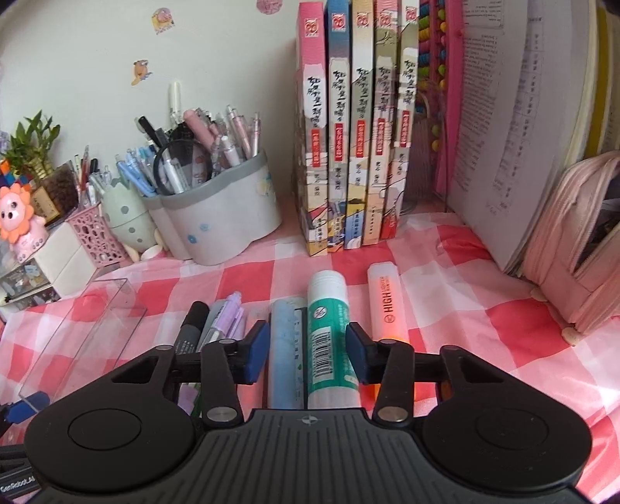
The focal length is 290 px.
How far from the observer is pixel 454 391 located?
6.1cm

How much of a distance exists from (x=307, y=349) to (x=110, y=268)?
0.35 m

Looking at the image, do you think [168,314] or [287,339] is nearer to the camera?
[287,339]

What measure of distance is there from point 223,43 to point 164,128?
14.0cm

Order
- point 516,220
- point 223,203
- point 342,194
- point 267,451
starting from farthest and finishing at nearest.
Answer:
point 223,203
point 342,194
point 516,220
point 267,451

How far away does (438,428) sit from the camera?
0.05m

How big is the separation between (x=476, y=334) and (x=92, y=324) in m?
0.38

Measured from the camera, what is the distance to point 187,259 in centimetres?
31.9

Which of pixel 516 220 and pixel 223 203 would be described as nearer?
pixel 516 220

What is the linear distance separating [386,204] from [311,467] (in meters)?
0.23

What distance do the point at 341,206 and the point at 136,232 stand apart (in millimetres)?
257

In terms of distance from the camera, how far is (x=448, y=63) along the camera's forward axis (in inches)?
8.62

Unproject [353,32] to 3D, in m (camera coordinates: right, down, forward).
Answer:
(0.032, -0.168, 0.161)

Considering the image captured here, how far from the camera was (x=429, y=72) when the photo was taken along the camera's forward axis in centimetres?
25.4

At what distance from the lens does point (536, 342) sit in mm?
146

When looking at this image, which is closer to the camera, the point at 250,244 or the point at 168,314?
the point at 168,314

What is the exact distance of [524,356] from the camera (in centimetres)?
14.2

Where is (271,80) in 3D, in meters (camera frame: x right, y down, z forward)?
(-0.049, -0.230, 0.312)

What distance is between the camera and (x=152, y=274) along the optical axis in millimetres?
305

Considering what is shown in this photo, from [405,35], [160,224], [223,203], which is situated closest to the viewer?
[405,35]

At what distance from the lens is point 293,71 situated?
30.6cm

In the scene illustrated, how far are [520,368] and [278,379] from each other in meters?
0.15

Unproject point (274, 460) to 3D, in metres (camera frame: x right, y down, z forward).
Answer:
(-0.006, 0.036, 0.043)
